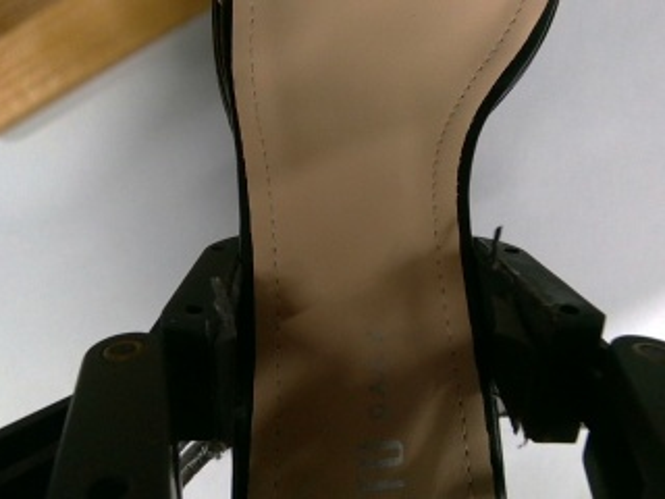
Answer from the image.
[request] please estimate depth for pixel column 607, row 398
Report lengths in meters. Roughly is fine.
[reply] 0.07 meters
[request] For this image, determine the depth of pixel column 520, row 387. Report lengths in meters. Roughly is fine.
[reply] 0.08 meters
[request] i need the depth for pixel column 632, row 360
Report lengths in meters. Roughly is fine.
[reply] 0.07 meters
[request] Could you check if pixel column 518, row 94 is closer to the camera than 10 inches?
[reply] yep
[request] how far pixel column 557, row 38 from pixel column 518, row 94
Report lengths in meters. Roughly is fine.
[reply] 0.02 meters
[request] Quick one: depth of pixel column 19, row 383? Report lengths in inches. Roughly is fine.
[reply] 7 inches
